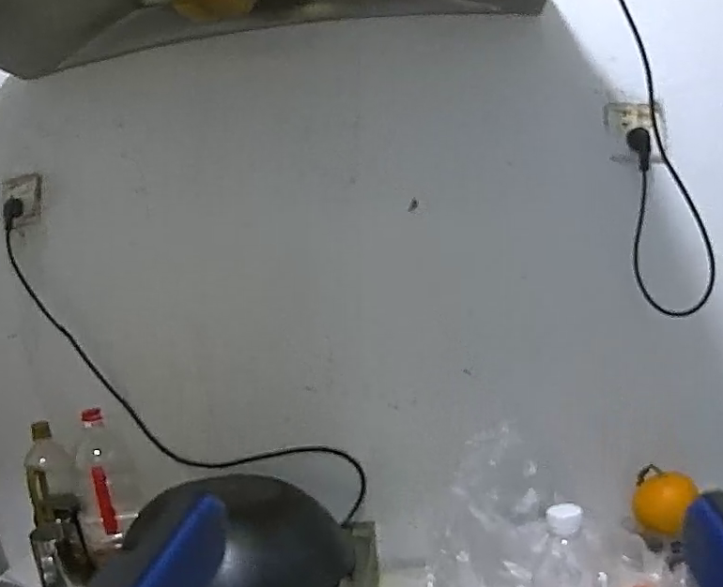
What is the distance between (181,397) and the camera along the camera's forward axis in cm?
84.6

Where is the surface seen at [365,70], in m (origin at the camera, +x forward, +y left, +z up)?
(0.803, 0.001, 0.327)

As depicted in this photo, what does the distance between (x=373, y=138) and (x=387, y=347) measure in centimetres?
29.8

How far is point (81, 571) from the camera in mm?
716

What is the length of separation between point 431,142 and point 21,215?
69.9 centimetres

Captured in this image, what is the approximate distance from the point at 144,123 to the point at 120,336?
0.335 m

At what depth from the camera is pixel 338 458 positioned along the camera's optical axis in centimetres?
81.8

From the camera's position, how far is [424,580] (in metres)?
0.752

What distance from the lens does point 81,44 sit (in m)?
0.828

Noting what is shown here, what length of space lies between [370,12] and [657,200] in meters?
0.507

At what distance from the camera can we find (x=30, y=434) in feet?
2.908

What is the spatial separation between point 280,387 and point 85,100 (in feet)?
1.921

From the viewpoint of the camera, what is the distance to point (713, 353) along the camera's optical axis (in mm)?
745

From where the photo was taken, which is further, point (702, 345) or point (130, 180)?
point (130, 180)

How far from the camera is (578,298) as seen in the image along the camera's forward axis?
771mm

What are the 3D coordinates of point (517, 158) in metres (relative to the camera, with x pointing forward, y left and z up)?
(0.779, -0.216, 0.195)

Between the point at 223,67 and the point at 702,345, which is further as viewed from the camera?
the point at 223,67

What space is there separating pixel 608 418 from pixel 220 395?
57.7 centimetres

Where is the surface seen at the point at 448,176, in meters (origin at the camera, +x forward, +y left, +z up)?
(0.791, -0.119, 0.165)

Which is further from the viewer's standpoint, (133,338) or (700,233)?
(133,338)

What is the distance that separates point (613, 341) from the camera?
76.6 cm
